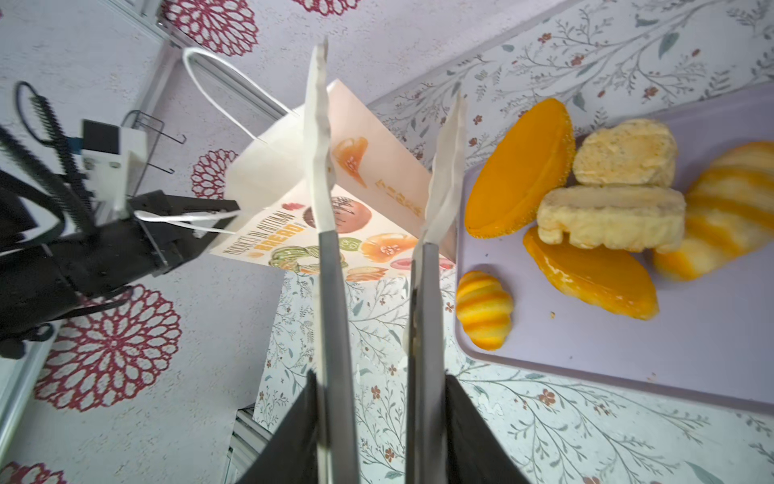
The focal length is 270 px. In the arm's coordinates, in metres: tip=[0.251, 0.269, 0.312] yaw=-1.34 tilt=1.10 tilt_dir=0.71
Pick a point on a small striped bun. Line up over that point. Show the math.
Small striped bun: pixel (485, 303)
Going straight down, the gripper lands at: (381, 390)
Error right in the picture ≈ -0.050 m, ignoring height (the point only appears right of the landing spot because of the viewpoint)
Error up in the picture ≈ 0.074 m
Picture right, in the arm's axes = (cos(yaw), sin(yaw)) = (cos(-1.34), sin(-1.34)) = (0.229, -0.973)
Picture up, in the arm's axes = (-sin(yaw), cos(yaw)) = (0.973, 0.229)
Move = error right × picture right + error up × picture up = -0.050 × (0.229, -0.973) + 0.074 × (0.973, 0.229) = (0.061, 0.066) m
New position = tip + move = (0.251, 0.269) + (0.061, 0.066) = (0.312, 0.335) m
Length of the move = √(0.061² + 0.066²) = 0.090 m
Lined up to begin with (within 0.02 m)? 0.090 ≥ 0.02, so no
